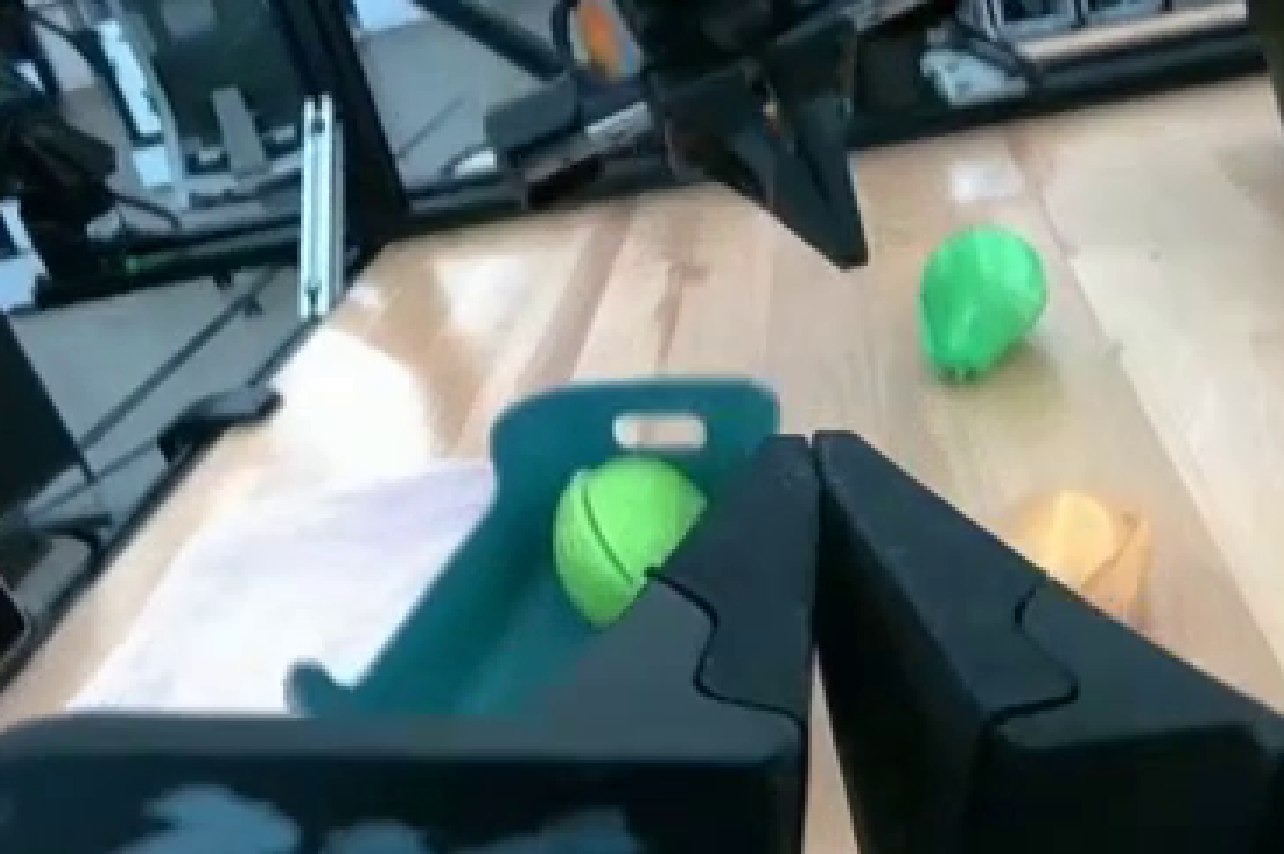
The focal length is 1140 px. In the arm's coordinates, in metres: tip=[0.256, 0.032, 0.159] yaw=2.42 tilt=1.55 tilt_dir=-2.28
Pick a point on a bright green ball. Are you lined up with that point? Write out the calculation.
Bright green ball: at (981, 299)
Going straight down, the gripper lands: below the picture
Gap right in the picture ≈ 0.069 m
Gap up in the picture ≈ 0.309 m
Picture right, in the arm's axes = (cos(yaw), sin(yaw)) = (cos(2.42), sin(2.42)) = (-0.751, 0.661)
Picture up, in the arm's axes = (-sin(yaw), cos(yaw)) = (-0.661, -0.751)
Move = gap right * picture right + gap up * picture up = 0.069 * (-0.751, 0.661) + 0.309 * (-0.661, -0.751) = (-0.256, -0.186) m
Goal = tip + move = (0.256, 0.032) + (-0.256, -0.186) = (0.000, -0.154) m
Distance to move = sqrt((-0.256)^2 + (-0.186)^2) = 0.316 m
Lined up (within 0.02 m)? 0.316 >= 0.02, so no
